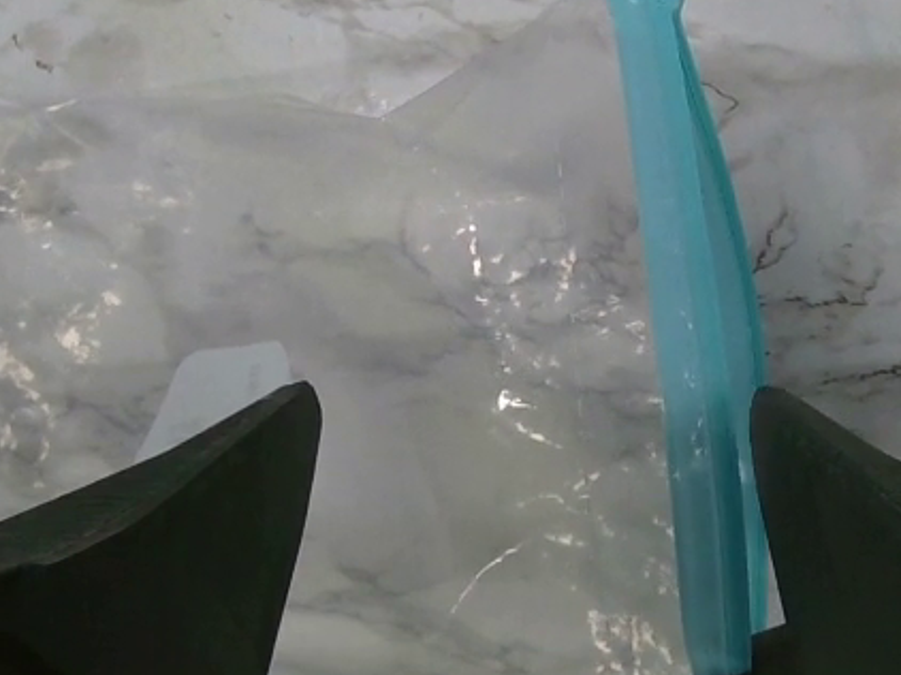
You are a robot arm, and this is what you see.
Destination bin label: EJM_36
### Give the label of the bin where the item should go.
Bin EJM_36

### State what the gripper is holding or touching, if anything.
The right jaw appears to be touching the teal strip along the edge of the clear plastic.

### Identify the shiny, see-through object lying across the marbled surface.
It is a clear plastic bag.

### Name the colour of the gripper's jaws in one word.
Black

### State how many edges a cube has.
A cube has twelve edges.

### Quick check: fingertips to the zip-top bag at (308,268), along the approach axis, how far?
3.9 in

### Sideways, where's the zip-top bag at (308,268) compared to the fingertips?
left: 3.1 in

